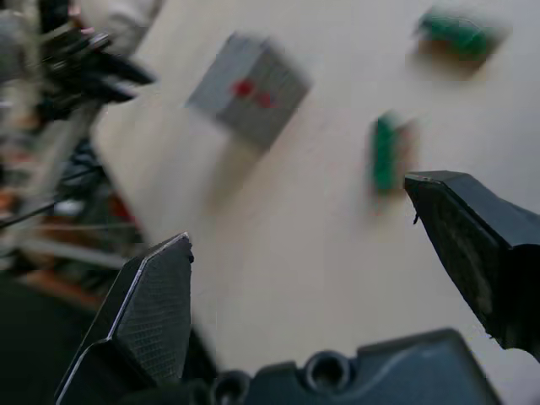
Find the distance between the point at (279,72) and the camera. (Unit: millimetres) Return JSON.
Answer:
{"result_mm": 271}
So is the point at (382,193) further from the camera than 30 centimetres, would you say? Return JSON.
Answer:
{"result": false}
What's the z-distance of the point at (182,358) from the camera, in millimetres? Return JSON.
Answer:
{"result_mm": 80}
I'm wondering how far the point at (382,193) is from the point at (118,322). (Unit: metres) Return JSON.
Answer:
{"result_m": 0.183}
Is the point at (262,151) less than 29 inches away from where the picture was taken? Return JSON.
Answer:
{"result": true}
